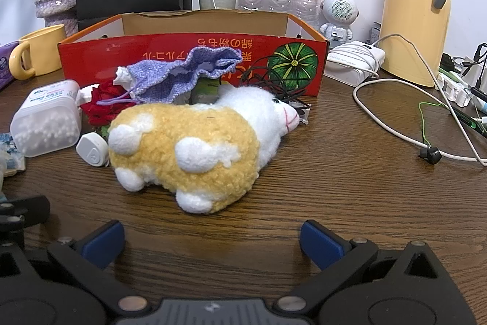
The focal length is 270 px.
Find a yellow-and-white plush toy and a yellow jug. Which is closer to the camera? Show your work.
Yellow-and-white plush toy: at (205, 152), depth: about 13.7 cm
Yellow jug: at (418, 4), depth: about 30.8 cm
Compare the depths: 13.7 < 30.8
Closer to the camera: yellow-and-white plush toy
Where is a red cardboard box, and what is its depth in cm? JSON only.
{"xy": [286, 44], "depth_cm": 26.1}
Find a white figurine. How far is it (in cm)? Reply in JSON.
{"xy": [339, 8], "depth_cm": 46.9}
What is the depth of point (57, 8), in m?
0.494
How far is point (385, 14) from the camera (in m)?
0.389
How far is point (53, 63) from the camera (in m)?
0.405
